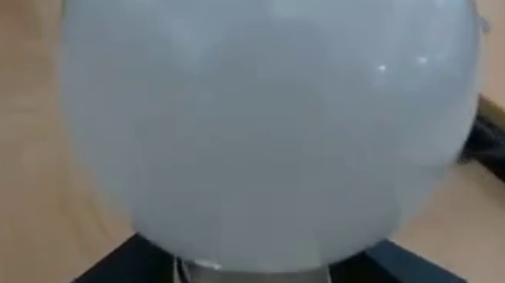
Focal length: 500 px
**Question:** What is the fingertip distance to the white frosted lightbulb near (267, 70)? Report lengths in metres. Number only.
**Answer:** 0.059

